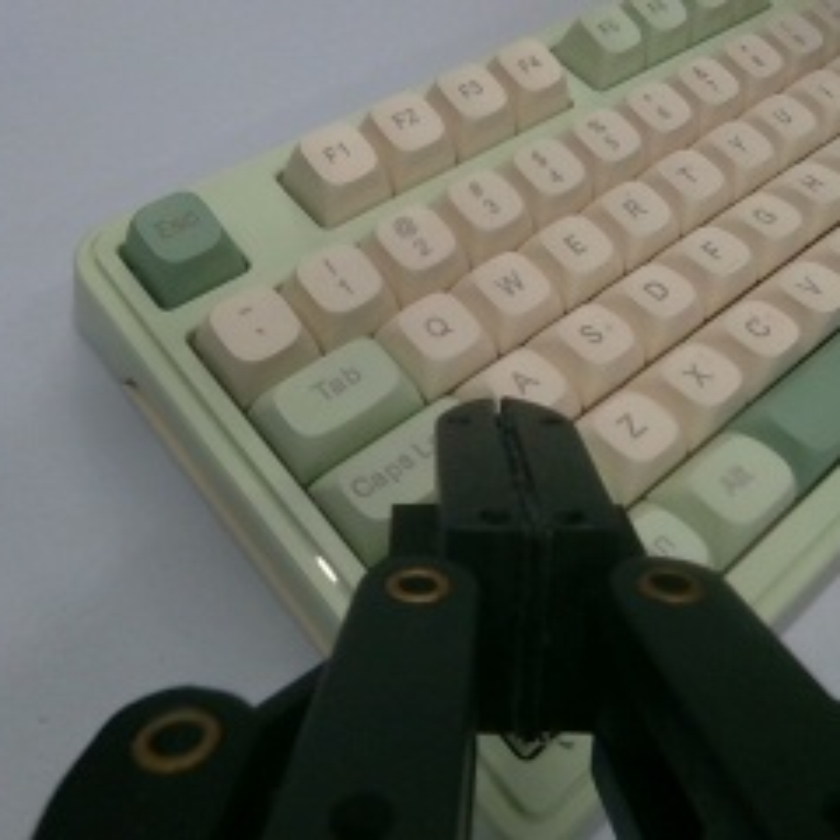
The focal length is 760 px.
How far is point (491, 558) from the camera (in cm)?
7.6
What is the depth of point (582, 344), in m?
0.145
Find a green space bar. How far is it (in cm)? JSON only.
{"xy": [810, 418], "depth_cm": 14.1}
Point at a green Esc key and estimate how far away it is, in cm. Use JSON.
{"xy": [183, 253], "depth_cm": 14.3}
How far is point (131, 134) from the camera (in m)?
0.219
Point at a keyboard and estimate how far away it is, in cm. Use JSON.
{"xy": [733, 222], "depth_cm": 16.8}
